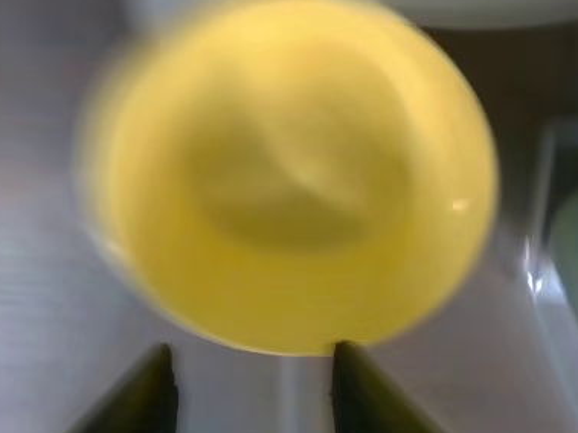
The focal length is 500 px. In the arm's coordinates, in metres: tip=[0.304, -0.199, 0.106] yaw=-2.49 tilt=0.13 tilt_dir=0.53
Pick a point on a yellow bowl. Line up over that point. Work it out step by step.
Yellow bowl: at (285, 154)
Where the gripper would land: (294, 159)
Offset right in the image ≈ -0.003 m
Offset up in the image ≈ 0.002 m
Image right, in the arm's axes = (cos(yaw), sin(yaw)) = (cos(-2.49), sin(-2.49)) = (-0.795, -0.606)
Image up, in the arm's axes = (-sin(yaw), cos(yaw)) = (0.606, -0.795)
Move = offset right × image right + offset up × image up = -0.003 × (-0.795, -0.606) + 0.002 × (0.606, -0.795) = (0.004, 0.000) m
New position = tip + move = (0.304, -0.199) + (0.004, 0.000) = (0.308, -0.199) m
Distance to move = √(0.004² + 0.000²) = 0.004 m
Lined up before the move (within 0.02 m)? 0.004 < 0.02, so yes
